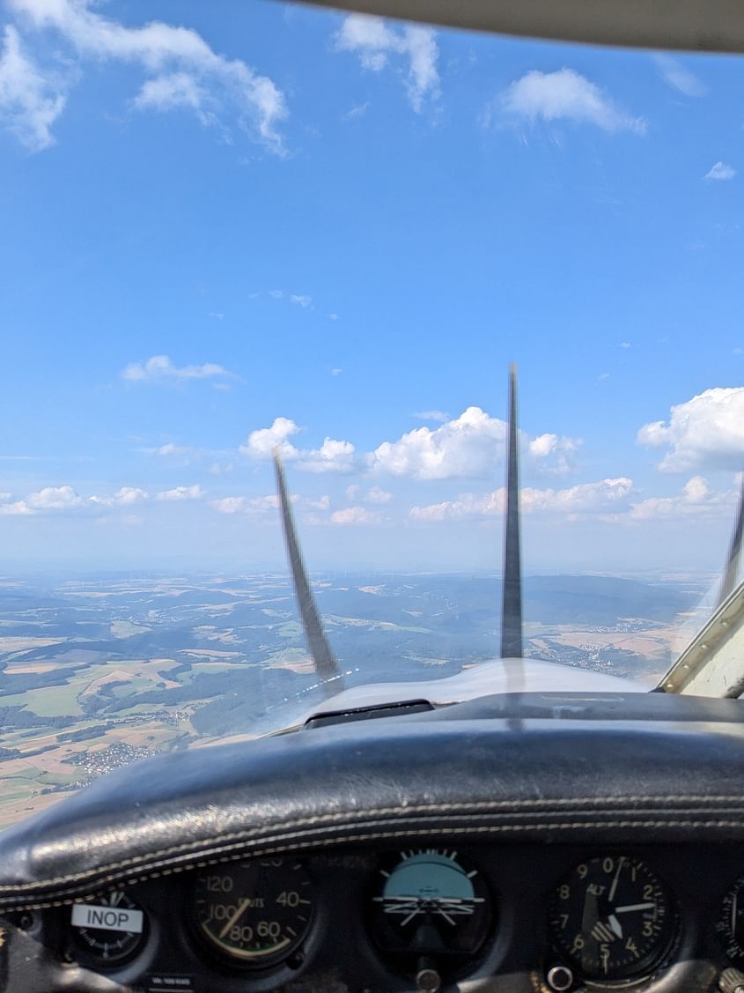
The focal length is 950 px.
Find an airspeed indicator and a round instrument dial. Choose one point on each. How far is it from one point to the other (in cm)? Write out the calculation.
Airspeed indicator: pixel (254, 909), depth ~ 56.8 cm
Round instrument dial: pixel (612, 917), depth ~ 57.0 cm
Gap in the image plane ~ 21.5 cm
Depth gap = 57.0 - 56.8 = 0.2 cm
Total distance = sqrt(gap in the image plane**2 + depth gap**2) = sqrt(21.5**2 + 0.2**2) = 21.5 cm
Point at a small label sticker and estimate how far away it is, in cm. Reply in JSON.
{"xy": [107, 917], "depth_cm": 55.5}
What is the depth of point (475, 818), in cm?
50.5
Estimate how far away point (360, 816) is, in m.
0.506
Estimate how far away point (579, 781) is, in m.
0.514
